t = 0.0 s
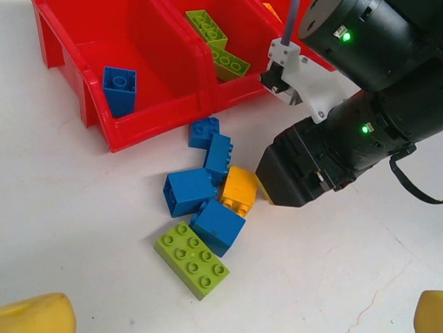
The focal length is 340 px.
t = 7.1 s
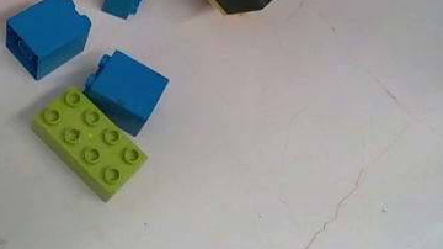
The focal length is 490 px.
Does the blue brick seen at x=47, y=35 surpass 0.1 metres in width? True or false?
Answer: false
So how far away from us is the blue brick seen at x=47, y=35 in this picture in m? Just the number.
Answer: 0.286
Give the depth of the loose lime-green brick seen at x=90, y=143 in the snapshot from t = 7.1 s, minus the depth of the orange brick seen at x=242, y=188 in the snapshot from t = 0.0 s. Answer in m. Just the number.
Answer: -0.058
